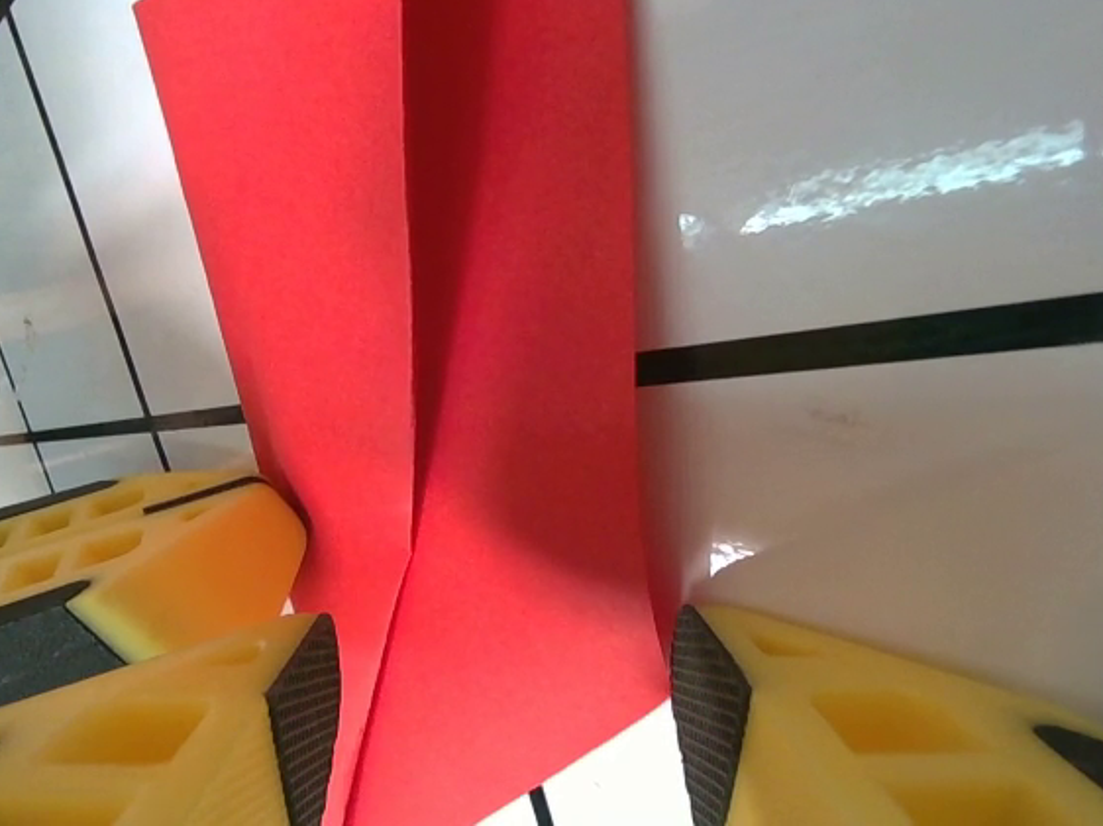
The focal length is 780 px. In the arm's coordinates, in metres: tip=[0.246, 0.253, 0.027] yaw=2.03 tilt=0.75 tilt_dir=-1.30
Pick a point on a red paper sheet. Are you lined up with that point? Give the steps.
Red paper sheet: pixel (399, 118)
Going straight down, the gripper lands at: (571, 598)
Gap right in the picture ≈ -0.026 m
Gap up in the picture ≈ 0.060 m
Picture right, in the arm's axes = (cos(yaw), sin(yaw)) = (cos(2.03), sin(2.03)) = (-0.443, 0.896)
Picture up, in the arm's axes = (-sin(yaw), cos(yaw)) = (-0.896, -0.443)
Move = gap right × picture right + gap up × picture up = -0.026 × (-0.443, 0.896) + 0.060 × (-0.896, -0.443) = (-0.042, -0.050) m
Target = tip + move = (0.246, 0.253) + (-0.042, -0.050) = (0.204, 0.203) m
Length of the move = √((-0.042)² + (-0.050)²) = 0.065 m
Lined up (within 0.02 m)? 0.065 ≥ 0.02, so no
